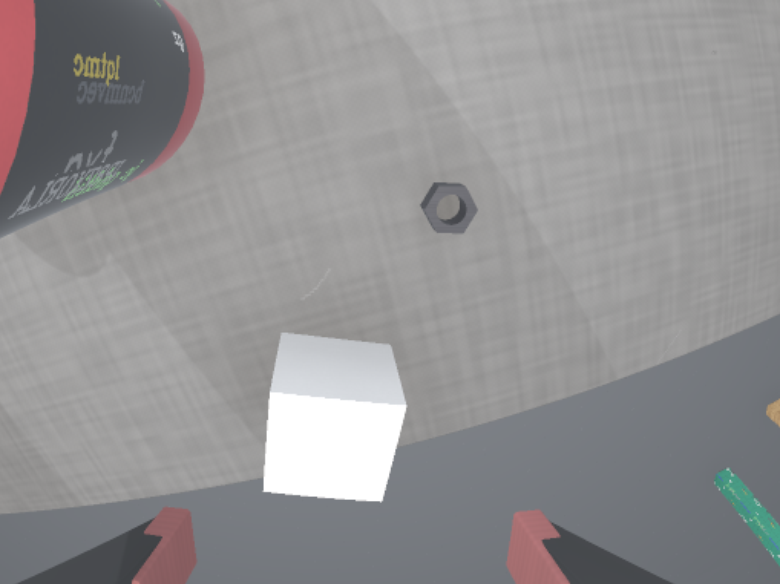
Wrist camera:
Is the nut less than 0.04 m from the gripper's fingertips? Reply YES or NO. NO.
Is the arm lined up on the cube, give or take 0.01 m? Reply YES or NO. NO.
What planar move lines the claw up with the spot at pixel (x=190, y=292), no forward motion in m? Left 0.048 m, up 0.055 m.
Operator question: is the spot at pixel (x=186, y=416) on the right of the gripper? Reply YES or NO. NO.
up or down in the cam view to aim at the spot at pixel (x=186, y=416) Up.
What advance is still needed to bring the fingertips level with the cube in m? 0.021 m.
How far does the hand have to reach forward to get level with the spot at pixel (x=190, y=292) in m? 0.043 m.
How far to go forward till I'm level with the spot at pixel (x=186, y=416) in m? 0.057 m.
